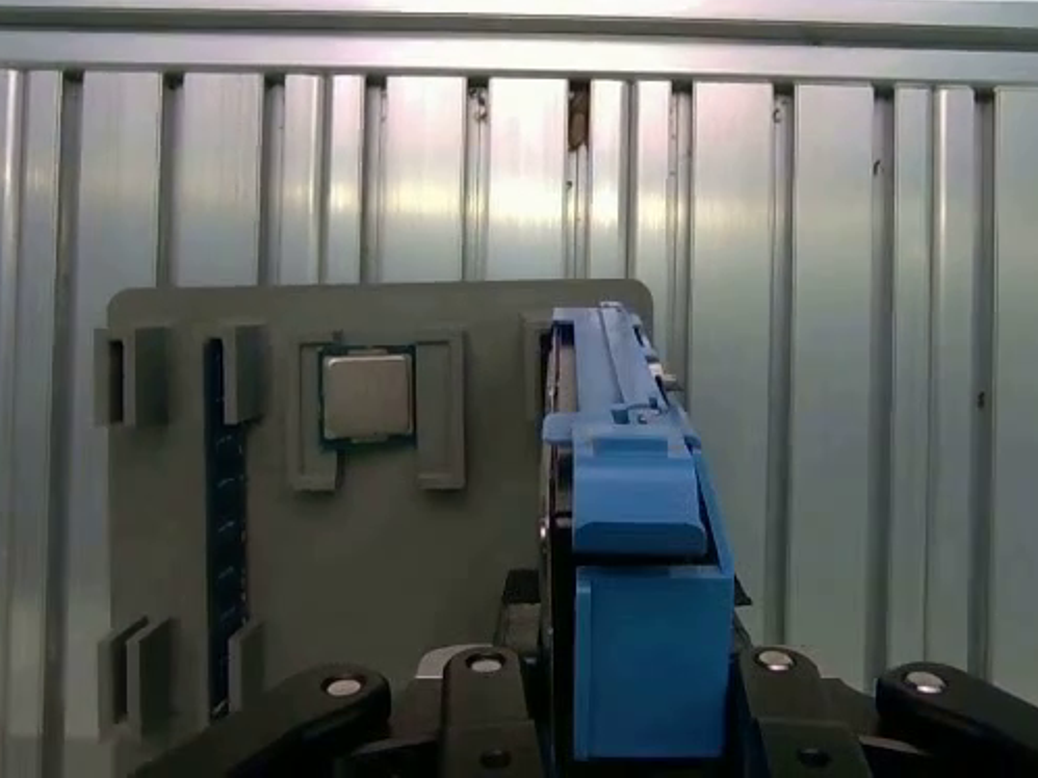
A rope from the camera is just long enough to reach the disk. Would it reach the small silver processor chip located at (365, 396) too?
no
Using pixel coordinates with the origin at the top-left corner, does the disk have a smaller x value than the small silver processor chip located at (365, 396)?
no
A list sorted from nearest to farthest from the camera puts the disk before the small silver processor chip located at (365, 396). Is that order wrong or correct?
correct
